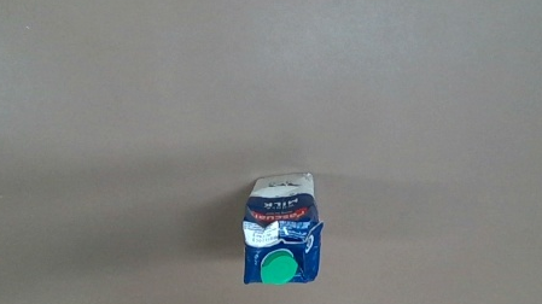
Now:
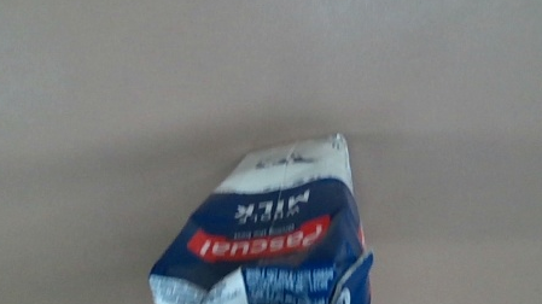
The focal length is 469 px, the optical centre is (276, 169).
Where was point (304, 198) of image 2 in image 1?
[295, 201]
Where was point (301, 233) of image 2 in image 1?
[295, 213]
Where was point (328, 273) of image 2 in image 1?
[308, 223]
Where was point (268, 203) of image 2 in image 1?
[278, 202]
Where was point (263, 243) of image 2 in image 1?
[279, 216]
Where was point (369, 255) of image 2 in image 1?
[321, 223]
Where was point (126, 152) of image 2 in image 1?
[188, 171]
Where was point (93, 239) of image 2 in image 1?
[159, 221]
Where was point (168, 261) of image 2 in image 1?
[246, 217]
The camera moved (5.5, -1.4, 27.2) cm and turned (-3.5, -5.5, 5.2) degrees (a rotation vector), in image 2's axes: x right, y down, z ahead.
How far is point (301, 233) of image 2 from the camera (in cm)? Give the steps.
Same point in image 1: (295, 213)
Lens distortion: small
Without the rotation = (295, 213) rotated by (3.5, 5.5, -5.2) degrees = (343, 181)
Parallax in y = 181 − 233 = -52 px
Pixels from centre = 181 − 169 = 12 px
Depth = (focal length × move down − pixels from centre × move ahead) ÷ parallax = (469 × (-1.4) − 12 × 27.2) ÷ (-52) = (-656.6 − 326.4) ÷ (-52) = -983 ÷ (-52) = 18.9 cm
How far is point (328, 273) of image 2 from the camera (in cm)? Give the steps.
Same point in image 1: (308, 223)
Lens distortion: small
Without the rotation = (308, 223) rotated by (3.5, 5.5, -5.2) degrees = (357, 189)
Parallax in y = 189 − 273 = -84 px
Pixels from centre = 189 − 169 = 20 px
Depth = (focal length × move down − pixels from centre × move ahead) ÷ parallax = (469 × (-1.4) − 20 × 27.2) ÷ (-84) = (-656.6 − 544) ÷ (-84) = -1200.6 ÷ (-84) = 14.3 cm
